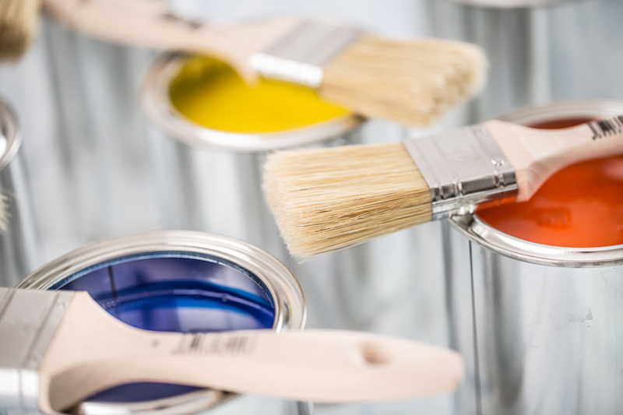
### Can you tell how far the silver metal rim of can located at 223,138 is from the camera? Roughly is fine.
Estimated at 51 centimetres.

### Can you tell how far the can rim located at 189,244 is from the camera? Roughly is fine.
Estimated at 43 centimetres.

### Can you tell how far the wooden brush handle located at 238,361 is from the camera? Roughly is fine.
Estimated at 36 centimetres.

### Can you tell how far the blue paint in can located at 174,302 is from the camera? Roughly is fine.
Estimated at 44 centimetres.

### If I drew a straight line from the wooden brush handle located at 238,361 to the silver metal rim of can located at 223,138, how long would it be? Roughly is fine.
About 17 centimetres apart.

